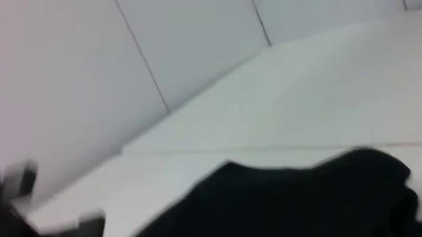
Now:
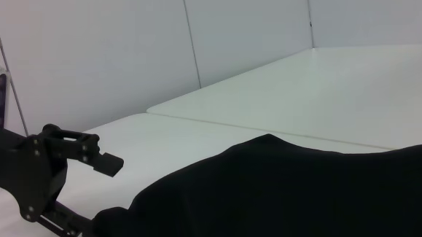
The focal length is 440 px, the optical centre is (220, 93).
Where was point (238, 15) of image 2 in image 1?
[188, 34]
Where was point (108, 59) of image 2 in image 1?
[71, 112]
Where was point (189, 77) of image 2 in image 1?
[155, 106]
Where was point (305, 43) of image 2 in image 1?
[259, 43]
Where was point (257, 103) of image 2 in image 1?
[222, 120]
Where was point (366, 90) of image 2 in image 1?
[319, 81]
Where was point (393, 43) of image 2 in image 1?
[339, 23]
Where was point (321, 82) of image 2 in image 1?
[278, 82]
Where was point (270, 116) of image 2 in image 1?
[235, 131]
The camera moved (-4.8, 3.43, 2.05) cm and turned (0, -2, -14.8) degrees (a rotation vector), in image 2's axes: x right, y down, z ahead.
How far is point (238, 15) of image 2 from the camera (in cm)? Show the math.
Match in image 1: (188, 34)
Lens distortion: small
With the camera's turn undone = (188, 34) rotated by (0, 2, 14.8) degrees = (219, 30)
Shift in x = 219 - 238 = -19 px
Pixels from centre = 219 - 220 = -1 px
Depth = (focal length * move right - pixels from centre * move ahead) / shift = (440 * (-4.8) - (-1) * 2.05) / (-19) = (-2112 - (-2.05)) / (-19) = -2109.95 / (-19) = 111.0 cm
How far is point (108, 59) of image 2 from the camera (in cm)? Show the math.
Match in image 1: (71, 112)
Lens distortion: small
With the camera's turn undone = (71, 112) rotated by (0, 2, 14.8) degrees = (88, 75)
Shift in x = 88 - 108 = -20 px
Pixels from centre = 88 - 220 = -132 px
Depth = (focal length * move right - pixels from centre * move ahead) / shift = (440 * (-4.8) - (-132) * 2.05) / (-20) = (-2112 - (-270.6)) / (-20) = -1841.4 / (-20) = 92.1 cm
